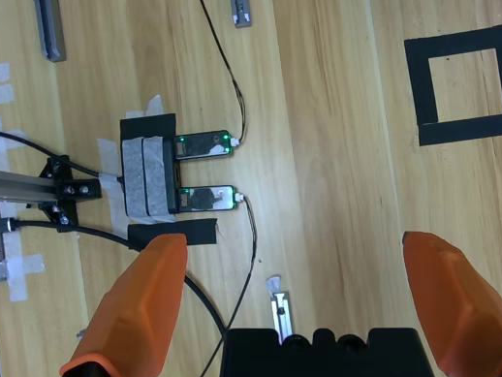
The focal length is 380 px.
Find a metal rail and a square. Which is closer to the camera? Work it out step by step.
Metal rail: pixel (9, 182), depth ≈ 29.4 cm
Square: pixel (461, 44), depth ≈ 35.4 cm
Comparison: 29.4 < 35.4
Answer: metal rail
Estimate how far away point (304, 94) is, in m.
0.363
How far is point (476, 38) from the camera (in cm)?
35.3
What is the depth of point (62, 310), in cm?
37.9
